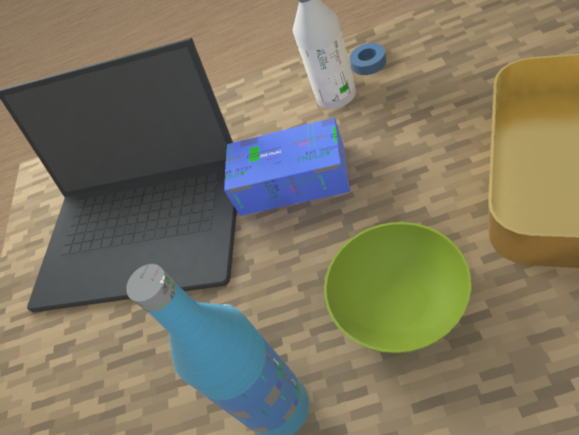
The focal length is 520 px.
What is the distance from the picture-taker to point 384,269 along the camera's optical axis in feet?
2.151

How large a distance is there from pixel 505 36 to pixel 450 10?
12.5 centimetres

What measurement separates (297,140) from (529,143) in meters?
0.317

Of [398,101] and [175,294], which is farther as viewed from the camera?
[398,101]

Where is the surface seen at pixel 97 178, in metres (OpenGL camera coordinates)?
(-0.328, 0.066, -0.889)

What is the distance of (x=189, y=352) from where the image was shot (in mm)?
418

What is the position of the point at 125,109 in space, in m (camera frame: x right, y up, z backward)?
(-0.253, 0.166, -0.802)

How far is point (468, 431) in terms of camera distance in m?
0.528

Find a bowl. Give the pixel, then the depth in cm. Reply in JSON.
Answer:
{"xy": [397, 287], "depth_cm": 63.8}

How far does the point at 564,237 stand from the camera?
55.0 cm

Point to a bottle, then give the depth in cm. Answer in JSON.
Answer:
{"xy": [223, 355], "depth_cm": 42.7}

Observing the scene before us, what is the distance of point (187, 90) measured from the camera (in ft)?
2.532

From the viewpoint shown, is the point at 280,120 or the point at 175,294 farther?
the point at 280,120

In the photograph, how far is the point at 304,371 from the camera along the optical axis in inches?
24.28

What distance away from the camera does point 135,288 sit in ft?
1.216

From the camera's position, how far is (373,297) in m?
0.640

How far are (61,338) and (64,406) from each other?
0.345 feet

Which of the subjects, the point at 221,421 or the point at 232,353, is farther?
the point at 221,421

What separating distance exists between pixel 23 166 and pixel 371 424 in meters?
0.842

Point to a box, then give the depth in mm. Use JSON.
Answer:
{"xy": [286, 168], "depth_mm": 727}
